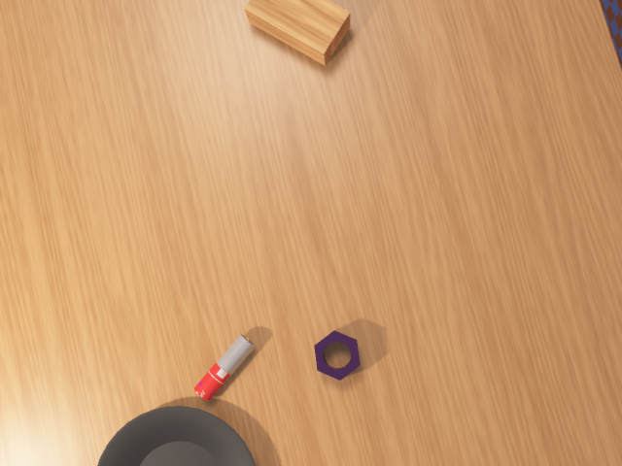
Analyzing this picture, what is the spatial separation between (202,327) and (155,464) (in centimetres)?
13.0

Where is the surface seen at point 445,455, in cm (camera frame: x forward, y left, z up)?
(64.2, -12.0, -19.9)

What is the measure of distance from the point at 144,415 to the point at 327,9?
0.407 meters

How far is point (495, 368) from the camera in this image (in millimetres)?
649

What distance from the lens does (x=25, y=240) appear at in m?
0.690

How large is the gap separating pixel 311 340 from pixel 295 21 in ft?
0.969

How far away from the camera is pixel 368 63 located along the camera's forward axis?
2.263ft

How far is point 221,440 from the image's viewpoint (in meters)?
0.644

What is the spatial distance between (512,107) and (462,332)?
0.711 ft

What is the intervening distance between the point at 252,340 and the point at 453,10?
369 mm

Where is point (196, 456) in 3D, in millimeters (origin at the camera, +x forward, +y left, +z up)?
(652, 104, -203)

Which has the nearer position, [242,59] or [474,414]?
[474,414]

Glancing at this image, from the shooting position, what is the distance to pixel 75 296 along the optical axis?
2.231 ft

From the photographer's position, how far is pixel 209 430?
0.645 meters

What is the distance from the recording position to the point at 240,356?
64.7cm

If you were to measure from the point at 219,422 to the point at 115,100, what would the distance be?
32.4 cm

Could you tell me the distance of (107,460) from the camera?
25.35 inches

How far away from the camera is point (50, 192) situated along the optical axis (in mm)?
694

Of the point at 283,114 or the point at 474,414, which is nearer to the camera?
the point at 474,414

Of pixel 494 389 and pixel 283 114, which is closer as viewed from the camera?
pixel 494 389

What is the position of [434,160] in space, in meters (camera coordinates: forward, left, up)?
(0.675, -0.116, 0.068)
